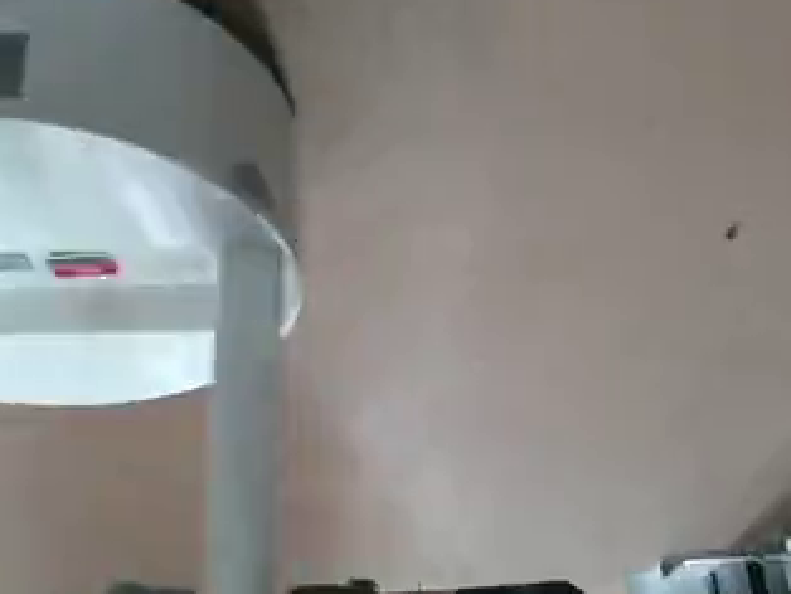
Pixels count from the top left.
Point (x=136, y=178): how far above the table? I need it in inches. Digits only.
1.5
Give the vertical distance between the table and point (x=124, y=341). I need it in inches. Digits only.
1.4
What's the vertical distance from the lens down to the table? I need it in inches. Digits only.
5.4
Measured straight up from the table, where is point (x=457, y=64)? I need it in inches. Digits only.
0.0
